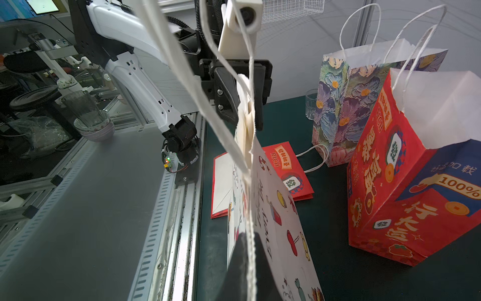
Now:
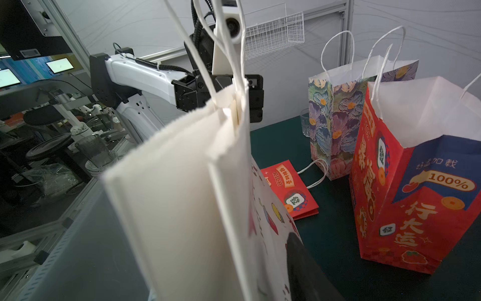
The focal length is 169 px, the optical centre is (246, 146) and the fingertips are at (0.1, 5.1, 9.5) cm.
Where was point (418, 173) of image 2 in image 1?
[431, 175]
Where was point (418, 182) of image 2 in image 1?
[427, 184]
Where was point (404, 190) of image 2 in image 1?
[411, 190]
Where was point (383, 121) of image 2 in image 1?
[405, 114]
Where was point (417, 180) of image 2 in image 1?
[427, 182]
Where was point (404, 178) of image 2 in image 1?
[415, 179]
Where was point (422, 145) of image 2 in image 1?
[446, 147]
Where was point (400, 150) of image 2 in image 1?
[421, 151]
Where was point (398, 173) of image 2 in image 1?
[411, 173]
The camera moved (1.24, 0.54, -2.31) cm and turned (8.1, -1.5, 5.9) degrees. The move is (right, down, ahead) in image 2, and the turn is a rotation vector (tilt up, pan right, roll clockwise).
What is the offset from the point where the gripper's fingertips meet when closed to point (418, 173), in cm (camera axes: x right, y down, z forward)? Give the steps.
Match in image 1: (431, 175)
Lens distortion: small
Without the rotation = (431, 175) rotated by (-8.1, 1.5, -5.9) degrees = (450, 181)
Disparity in x = 450 − 418 = 32 px
Pixels from centre = 450 − 246 = 204 px
Depth = (focal length × move right − pixels from centre × move ahead) / disparity = (169 × 1.24 − 204 × (-2.31)) / 32 = (209.56 − (-471.24)) / 32 = 680.8 / 32 = 21.3 cm
Right of the camera ≈ 21.7 cm
Down from the camera ≈ 3.1 cm
Offset = (right, down, depth) − fingertips = (21.7, 3.1, 21.3) − (0.1, 5.1, 9.5) = (21.6, -2.0, 11.8) cm
Between the fingers? no
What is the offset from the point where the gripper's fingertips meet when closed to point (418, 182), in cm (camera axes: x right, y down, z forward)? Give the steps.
Match in image 1: (427, 184)
Lens distortion: small
Without the rotation = (427, 184) rotated by (-8.1, 1.5, -5.9) degrees = (448, 191)
Disparity in x = 448 − 418 = 30 px
Pixels from centre = 448 − 246 = 202 px
Depth = (focal length × move right − pixels from centre × move ahead) / disparity = (169 × 1.24 − 202 × (-2.31)) / 30 = (209.56 − (-466.62)) / 30 = 676.18 / 30 = 22.5 cm
Right of the camera ≈ 22.9 cm
Down from the camera ≈ 4.5 cm
Offset = (right, down, depth) − fingertips = (22.9, 4.5, 22.5) − (0.1, 5.1, 9.5) = (22.8, -0.6, 13.0) cm
Between the fingers? no
